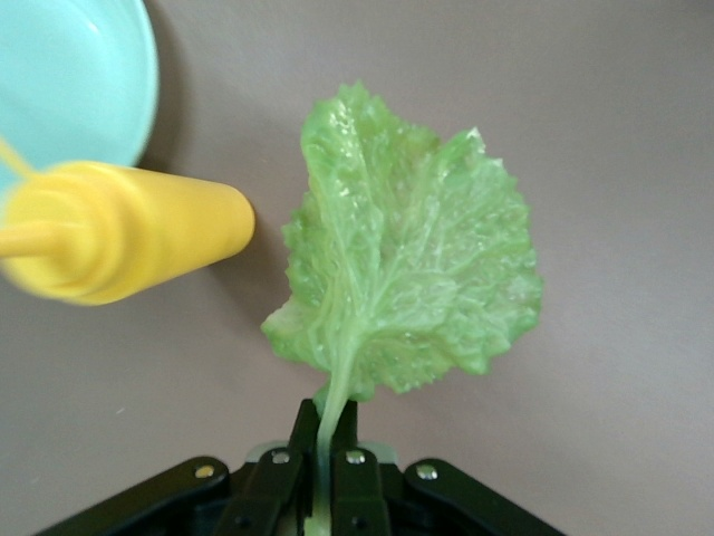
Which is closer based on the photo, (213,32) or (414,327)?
(414,327)

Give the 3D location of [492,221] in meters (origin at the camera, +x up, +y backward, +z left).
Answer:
(0.017, -0.151, -0.046)

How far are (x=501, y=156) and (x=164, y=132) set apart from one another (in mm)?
211

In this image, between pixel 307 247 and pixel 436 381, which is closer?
pixel 307 247

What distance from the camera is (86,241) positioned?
0.125m

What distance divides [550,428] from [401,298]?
0.201 meters

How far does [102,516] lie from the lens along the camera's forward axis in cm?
9.4

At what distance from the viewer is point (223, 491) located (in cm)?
10.9

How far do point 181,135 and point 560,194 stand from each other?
0.789 ft

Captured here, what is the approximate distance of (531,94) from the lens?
0.858 ft

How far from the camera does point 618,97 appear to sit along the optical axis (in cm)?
26.0

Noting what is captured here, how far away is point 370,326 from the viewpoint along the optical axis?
0.480 ft

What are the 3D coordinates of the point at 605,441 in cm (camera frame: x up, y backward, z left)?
(-11.4, -28.4, -16.3)

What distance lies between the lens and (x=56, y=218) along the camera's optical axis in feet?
0.407

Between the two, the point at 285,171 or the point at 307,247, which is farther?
the point at 285,171

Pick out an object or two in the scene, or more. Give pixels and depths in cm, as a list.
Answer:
- leaf [407, 257]: 14.9 cm

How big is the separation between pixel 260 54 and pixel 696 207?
0.939 ft

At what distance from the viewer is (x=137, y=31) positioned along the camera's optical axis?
24.5cm
